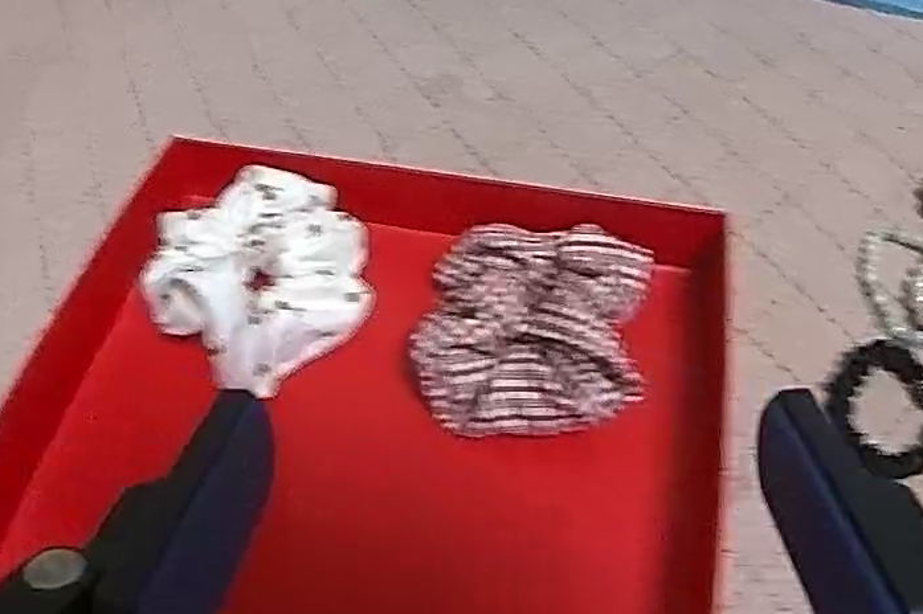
<question>Facing the camera, which way do I nudge the red-and-white striped scrunchie seen at <529, 348> so it gets nearer the white dotted scrunchie seen at <264, 282>, my right or left?
(A) right (B) left</question>
<answer>(A)</answer>
<question>Which of the white dotted scrunchie seen at <264, 282> or the red-and-white striped scrunchie seen at <529, 348> does not have the other one to its right, from the camera's view?
(A) the red-and-white striped scrunchie (B) the white dotted scrunchie</question>
<answer>(A)</answer>
